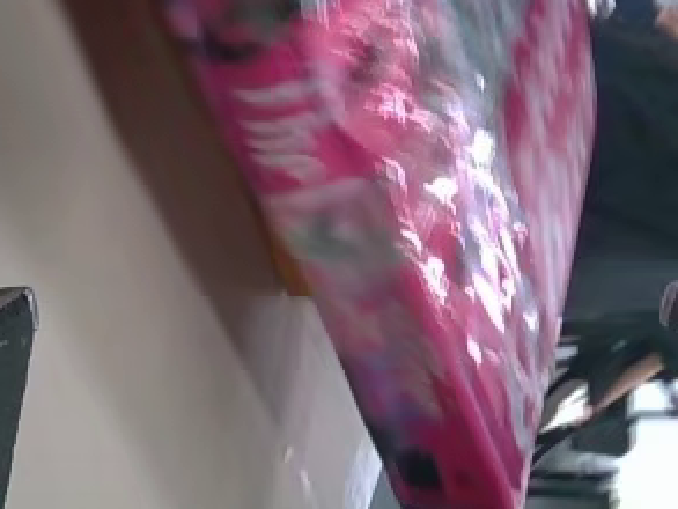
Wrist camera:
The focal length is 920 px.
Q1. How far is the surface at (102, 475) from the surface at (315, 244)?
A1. About 50 mm, straight-line.

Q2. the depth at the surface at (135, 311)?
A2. It's 143 mm away.

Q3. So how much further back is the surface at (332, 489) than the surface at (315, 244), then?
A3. by 101 mm

